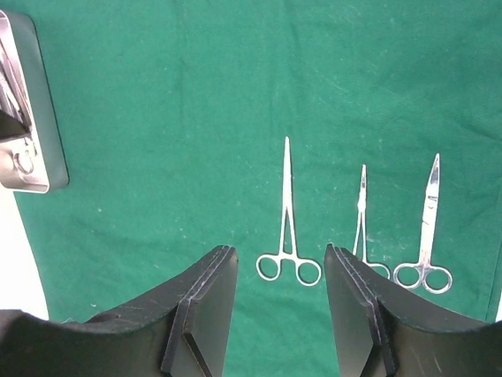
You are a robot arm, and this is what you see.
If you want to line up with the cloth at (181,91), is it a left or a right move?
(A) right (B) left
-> B
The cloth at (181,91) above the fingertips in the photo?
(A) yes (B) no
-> A
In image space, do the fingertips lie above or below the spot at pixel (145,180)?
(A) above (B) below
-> B
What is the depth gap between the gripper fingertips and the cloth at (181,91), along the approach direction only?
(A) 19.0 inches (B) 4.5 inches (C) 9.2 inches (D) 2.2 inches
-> C
